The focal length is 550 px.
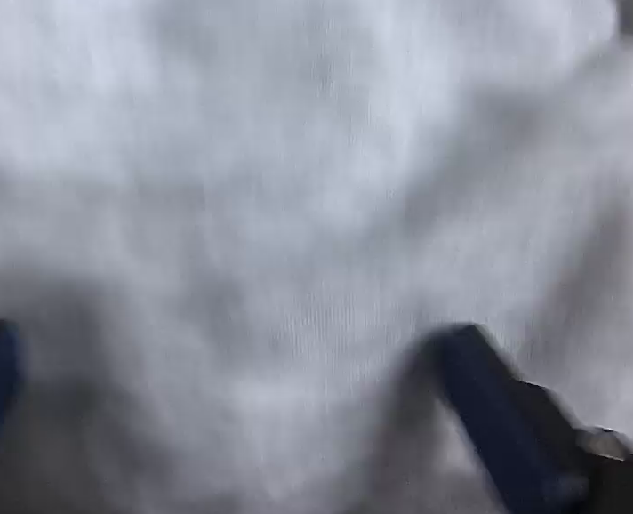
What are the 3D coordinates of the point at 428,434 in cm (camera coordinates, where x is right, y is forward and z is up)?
(2.6, 11.8, -4.0)

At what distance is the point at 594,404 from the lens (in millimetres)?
135

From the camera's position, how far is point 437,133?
0.453 feet

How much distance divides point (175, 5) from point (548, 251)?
0.117m

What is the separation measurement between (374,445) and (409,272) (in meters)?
0.040

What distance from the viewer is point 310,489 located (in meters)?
0.112

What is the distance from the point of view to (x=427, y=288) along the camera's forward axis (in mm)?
128

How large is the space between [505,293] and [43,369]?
0.364ft

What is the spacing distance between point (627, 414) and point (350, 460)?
0.083 meters

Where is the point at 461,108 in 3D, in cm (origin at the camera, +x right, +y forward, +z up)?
(4.0, 14.2, 3.9)

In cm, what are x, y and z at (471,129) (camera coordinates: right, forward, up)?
(4.2, 14.1, 3.3)

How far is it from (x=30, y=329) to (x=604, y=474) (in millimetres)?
115

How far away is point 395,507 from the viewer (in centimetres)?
11.4

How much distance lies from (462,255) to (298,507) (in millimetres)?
70

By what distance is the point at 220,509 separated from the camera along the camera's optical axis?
0.111m

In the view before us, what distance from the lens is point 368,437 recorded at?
0.116 m

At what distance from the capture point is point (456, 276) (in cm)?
13.1

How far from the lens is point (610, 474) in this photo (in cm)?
7.1
